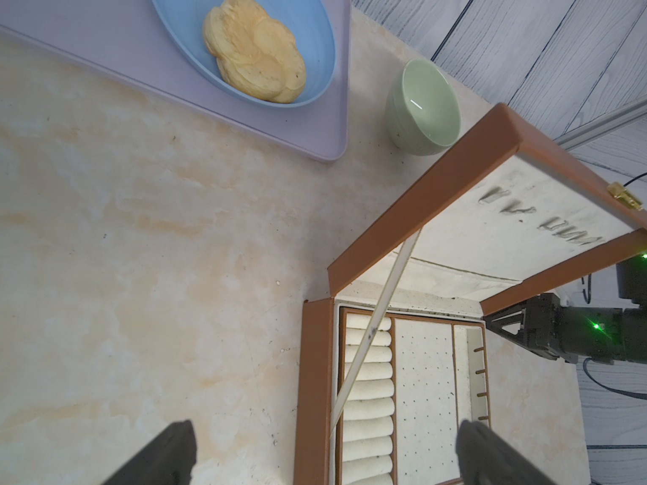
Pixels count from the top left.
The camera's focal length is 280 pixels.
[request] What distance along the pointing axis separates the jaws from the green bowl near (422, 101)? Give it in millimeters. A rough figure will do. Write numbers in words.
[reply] three hundred ninety-nine millimetres
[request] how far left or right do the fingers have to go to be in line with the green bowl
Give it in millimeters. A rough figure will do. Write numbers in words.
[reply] one hundred fifty-three millimetres to the right
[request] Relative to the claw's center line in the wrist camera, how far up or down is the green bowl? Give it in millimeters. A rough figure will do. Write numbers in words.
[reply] one hundred one millimetres up
